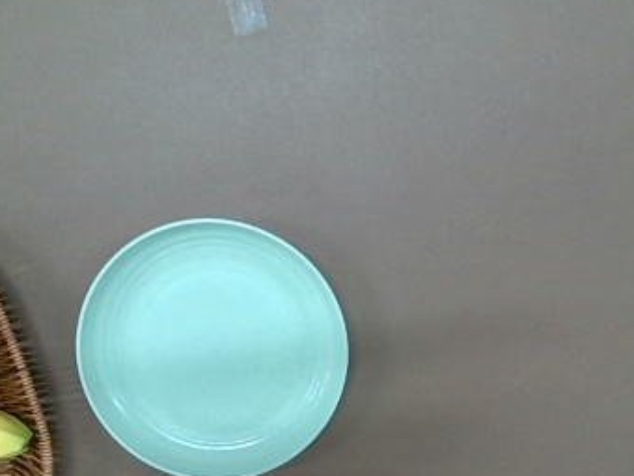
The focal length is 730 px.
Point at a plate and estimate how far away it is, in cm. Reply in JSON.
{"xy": [211, 329], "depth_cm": 54.6}
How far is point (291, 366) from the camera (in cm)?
55.3
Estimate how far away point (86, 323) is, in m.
0.525
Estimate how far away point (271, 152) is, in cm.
52.3
